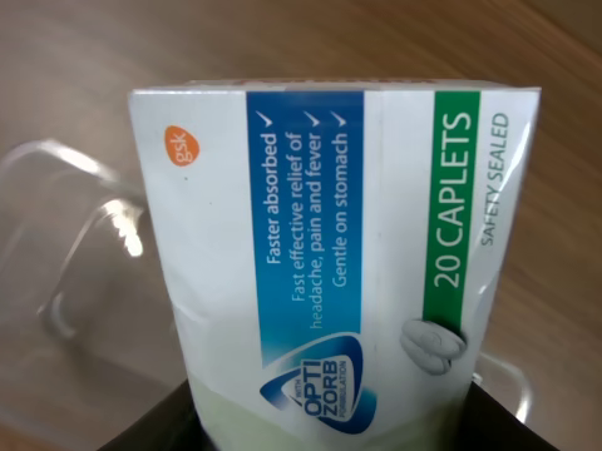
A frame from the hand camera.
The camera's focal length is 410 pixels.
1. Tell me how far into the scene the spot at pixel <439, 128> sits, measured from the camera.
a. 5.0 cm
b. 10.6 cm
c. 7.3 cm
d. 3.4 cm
a
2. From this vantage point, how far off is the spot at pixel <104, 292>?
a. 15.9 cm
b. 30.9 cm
b
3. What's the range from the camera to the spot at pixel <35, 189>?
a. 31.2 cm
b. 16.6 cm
a
